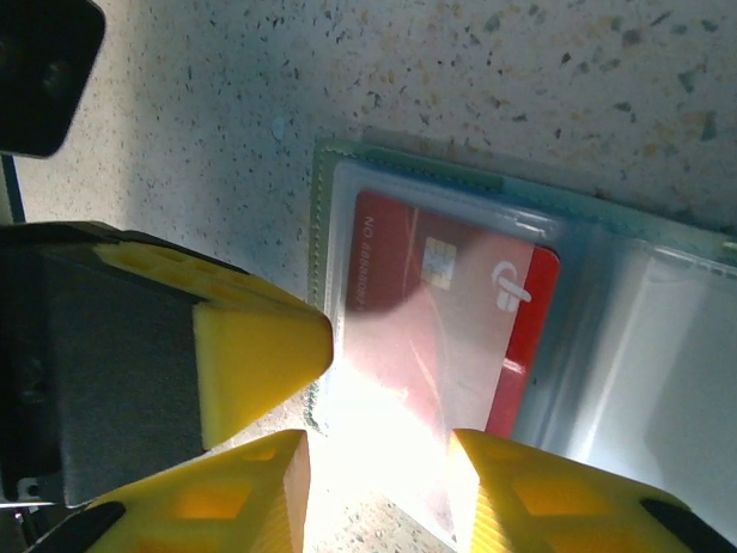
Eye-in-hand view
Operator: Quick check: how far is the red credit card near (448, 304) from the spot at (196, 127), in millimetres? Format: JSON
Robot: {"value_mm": 146}
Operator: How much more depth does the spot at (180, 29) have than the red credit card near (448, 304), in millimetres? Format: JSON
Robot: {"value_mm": 82}
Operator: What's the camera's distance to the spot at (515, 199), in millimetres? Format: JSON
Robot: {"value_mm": 101}
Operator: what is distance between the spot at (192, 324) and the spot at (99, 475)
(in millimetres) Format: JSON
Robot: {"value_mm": 42}
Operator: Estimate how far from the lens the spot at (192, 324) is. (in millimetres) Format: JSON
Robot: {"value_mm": 102}
